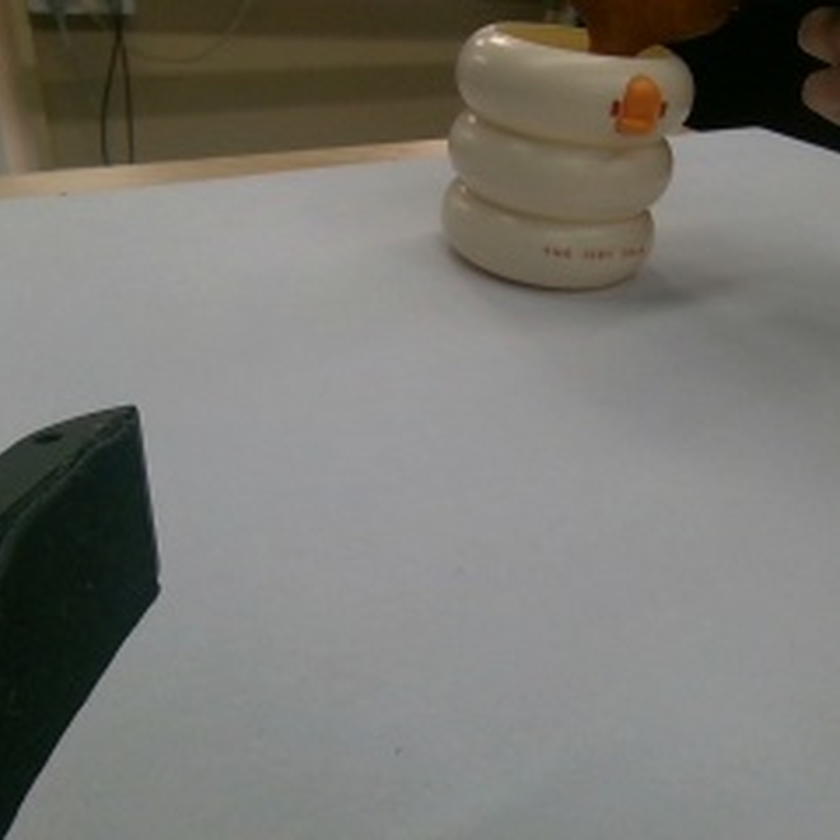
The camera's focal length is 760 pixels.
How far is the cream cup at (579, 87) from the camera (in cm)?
31.6
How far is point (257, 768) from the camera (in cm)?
15.0
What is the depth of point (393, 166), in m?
0.482
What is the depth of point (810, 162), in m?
0.595
